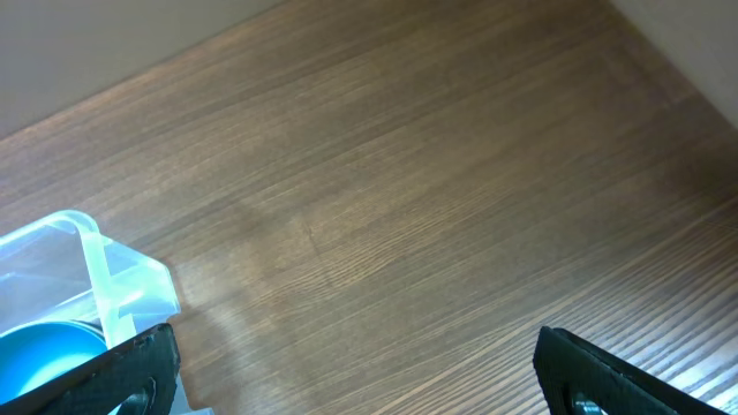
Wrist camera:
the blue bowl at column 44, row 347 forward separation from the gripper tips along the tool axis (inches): 7
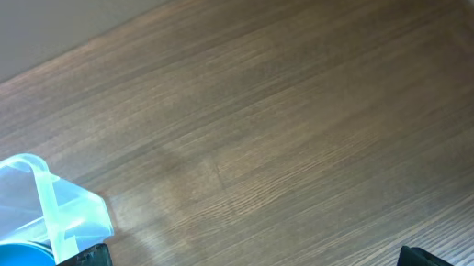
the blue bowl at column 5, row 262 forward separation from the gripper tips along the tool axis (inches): 8
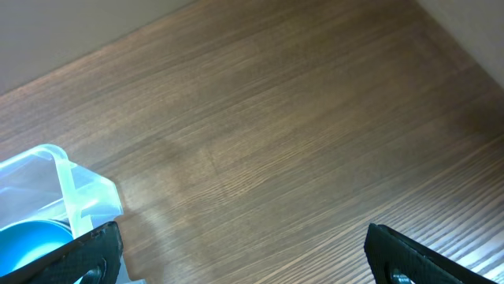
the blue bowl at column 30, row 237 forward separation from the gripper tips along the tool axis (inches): 7
